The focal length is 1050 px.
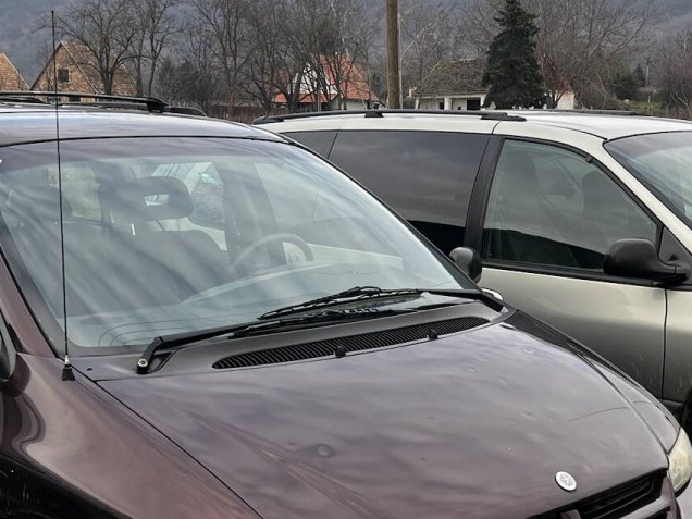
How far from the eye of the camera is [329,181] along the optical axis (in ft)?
13.4

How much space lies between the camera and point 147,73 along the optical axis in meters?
67.5

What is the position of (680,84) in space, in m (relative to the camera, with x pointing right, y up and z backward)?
(17.84, 9.29, -55.94)

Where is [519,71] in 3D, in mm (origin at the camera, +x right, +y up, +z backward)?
(9087, 9731, -55354)

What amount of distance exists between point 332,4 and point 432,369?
68285 millimetres

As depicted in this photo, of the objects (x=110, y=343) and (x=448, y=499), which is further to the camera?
(x=110, y=343)

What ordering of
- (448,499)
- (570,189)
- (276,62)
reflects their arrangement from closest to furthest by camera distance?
(448,499), (570,189), (276,62)

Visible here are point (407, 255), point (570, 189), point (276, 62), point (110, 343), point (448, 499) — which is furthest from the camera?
point (276, 62)

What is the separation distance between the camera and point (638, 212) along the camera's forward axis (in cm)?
465

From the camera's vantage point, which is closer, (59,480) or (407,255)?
(59,480)

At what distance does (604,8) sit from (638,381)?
75.1 m

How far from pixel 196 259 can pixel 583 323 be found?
2064mm

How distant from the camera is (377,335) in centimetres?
311

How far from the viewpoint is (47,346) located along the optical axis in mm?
2828

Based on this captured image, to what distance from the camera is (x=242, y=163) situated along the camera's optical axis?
12.7 feet

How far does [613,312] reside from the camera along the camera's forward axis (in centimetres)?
456

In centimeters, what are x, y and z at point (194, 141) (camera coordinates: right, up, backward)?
(-53, 41, -384)

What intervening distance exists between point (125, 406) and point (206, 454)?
0.28 metres

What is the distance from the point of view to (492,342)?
3.20m

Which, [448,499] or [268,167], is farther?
[268,167]

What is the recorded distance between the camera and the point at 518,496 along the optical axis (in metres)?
2.45

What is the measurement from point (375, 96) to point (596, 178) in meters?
65.3

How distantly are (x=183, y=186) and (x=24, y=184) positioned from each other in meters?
0.50
